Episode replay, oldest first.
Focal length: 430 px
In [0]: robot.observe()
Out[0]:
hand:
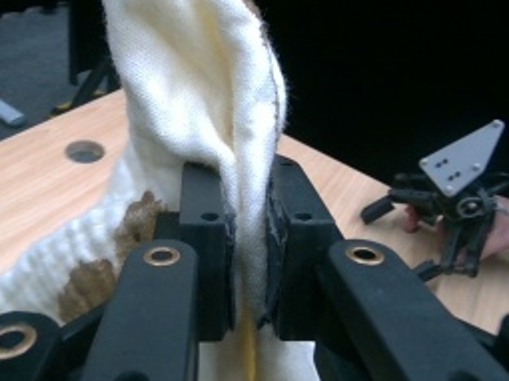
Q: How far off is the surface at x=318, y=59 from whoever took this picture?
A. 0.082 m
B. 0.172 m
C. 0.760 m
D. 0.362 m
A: C.
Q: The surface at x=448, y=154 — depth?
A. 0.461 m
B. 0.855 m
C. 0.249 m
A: A.
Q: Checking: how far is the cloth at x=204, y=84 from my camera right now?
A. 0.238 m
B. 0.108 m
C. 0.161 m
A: B.
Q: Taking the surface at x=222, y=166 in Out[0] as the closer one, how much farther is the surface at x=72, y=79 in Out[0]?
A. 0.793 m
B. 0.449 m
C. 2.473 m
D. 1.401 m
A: D.
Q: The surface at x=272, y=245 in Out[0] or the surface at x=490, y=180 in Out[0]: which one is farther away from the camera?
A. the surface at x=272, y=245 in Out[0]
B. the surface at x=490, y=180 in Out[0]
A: B.
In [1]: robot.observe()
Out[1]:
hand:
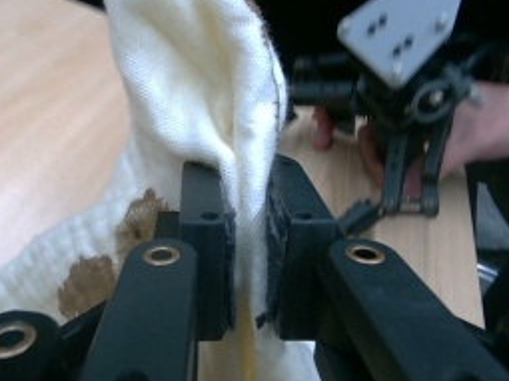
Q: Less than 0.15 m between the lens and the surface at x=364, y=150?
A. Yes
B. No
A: B.
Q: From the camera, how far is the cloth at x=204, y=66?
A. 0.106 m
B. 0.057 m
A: A.
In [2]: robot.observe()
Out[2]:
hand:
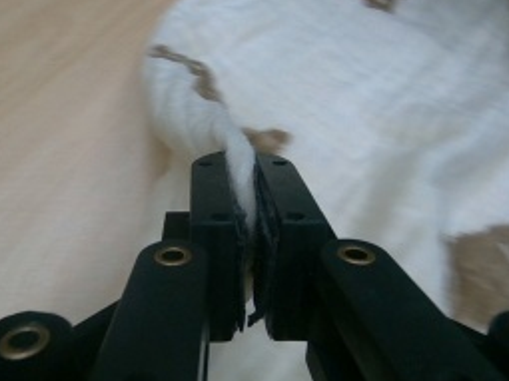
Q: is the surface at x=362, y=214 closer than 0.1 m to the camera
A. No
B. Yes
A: A.
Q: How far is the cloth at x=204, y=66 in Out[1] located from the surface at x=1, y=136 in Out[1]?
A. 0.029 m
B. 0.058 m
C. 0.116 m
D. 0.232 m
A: D.
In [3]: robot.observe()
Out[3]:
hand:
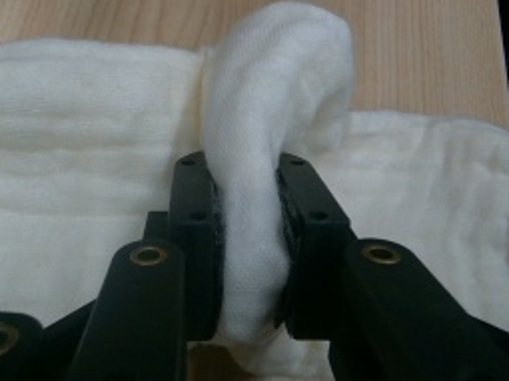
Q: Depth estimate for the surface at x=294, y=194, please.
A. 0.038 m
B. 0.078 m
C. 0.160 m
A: B.
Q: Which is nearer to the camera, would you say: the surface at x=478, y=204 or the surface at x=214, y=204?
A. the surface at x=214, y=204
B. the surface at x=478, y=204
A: A.
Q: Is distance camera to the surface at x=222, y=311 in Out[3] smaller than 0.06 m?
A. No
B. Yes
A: A.
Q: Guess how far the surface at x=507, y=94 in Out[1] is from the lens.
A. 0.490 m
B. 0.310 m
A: B.
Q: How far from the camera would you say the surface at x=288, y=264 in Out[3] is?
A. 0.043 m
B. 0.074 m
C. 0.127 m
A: B.
